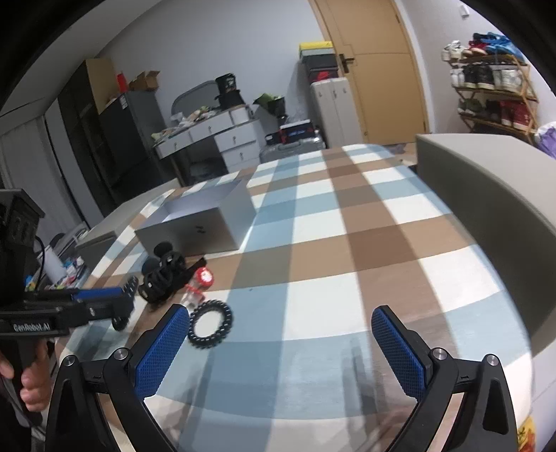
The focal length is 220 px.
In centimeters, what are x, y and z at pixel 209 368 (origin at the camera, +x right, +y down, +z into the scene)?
(-5.6, 11.3, 14.3)

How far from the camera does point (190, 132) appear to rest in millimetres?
1676

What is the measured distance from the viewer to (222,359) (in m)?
0.148

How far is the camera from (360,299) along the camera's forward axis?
0.533ft

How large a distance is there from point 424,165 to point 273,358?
447 millimetres

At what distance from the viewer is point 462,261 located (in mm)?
149

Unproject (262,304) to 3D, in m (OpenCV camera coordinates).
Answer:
(-0.014, 0.071, 0.190)

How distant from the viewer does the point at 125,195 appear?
2.083m

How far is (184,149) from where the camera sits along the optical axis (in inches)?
85.96

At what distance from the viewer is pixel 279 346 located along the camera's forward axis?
14.7cm

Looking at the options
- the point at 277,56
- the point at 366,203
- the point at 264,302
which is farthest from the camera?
the point at 277,56

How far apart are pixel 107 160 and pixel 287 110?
6.857ft

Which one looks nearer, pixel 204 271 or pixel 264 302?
pixel 264 302

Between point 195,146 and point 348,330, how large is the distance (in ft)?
7.992

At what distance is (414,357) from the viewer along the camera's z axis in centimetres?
5.8

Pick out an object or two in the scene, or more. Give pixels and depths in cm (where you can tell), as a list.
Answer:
- wooden door (375, 68): 159.7 cm
- shoe rack (495, 92)

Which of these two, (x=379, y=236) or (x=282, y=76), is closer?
(x=379, y=236)

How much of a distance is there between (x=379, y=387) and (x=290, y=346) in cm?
7.2
